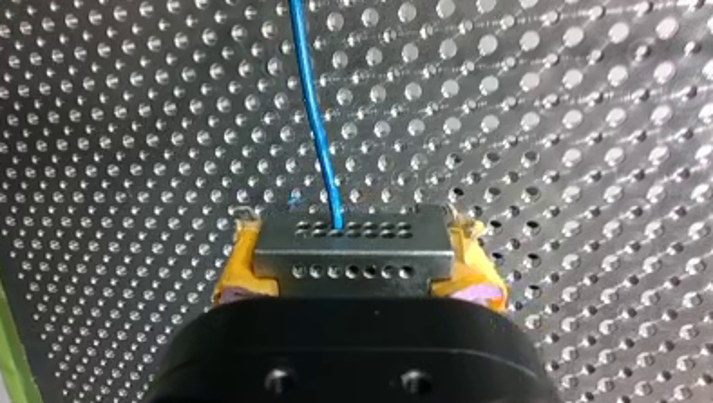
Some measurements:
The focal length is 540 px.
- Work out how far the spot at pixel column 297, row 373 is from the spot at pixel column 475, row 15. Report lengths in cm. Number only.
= 24.0
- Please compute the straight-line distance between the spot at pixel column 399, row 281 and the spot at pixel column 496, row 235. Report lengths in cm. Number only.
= 20.7
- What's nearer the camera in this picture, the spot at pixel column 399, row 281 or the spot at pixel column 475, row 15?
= spot at pixel column 399, row 281
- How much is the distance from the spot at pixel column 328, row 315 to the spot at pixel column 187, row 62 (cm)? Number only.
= 28.7
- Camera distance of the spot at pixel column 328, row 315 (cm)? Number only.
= 8.6
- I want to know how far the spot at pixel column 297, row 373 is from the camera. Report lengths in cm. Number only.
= 7.5
